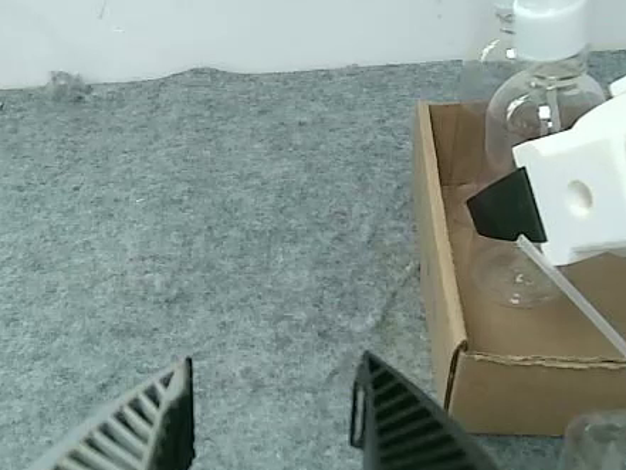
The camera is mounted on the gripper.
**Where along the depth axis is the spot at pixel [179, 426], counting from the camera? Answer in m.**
0.105 metres.

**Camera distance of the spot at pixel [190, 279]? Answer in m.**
0.311 metres.

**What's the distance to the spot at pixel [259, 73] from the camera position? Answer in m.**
0.469 metres.

